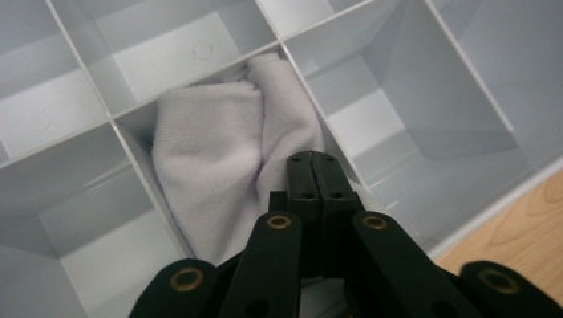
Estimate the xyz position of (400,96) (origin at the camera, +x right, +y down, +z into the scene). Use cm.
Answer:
(9.4, -5.0, 22.8)

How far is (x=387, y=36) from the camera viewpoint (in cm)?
20.9

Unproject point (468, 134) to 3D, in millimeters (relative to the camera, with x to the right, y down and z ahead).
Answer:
(126, -17, 194)

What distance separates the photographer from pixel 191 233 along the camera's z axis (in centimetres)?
13.4

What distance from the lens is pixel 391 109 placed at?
0.240 meters

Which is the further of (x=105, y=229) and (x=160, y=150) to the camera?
(x=105, y=229)

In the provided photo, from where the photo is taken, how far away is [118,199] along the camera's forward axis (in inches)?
7.75

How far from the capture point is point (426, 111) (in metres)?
0.213

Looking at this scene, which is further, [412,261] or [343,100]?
[343,100]

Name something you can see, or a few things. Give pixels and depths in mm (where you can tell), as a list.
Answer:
- pale divided tray [86,73]
- white cloth [213,153]: 150 mm

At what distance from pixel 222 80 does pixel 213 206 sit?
0.068 metres

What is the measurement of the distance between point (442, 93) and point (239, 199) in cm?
15.3

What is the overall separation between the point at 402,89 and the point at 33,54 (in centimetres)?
26.9

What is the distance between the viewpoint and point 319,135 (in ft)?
0.462

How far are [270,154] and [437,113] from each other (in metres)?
0.134

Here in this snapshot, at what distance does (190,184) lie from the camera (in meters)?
0.144

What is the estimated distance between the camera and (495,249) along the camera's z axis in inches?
9.19

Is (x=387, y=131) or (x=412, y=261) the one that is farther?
(x=387, y=131)
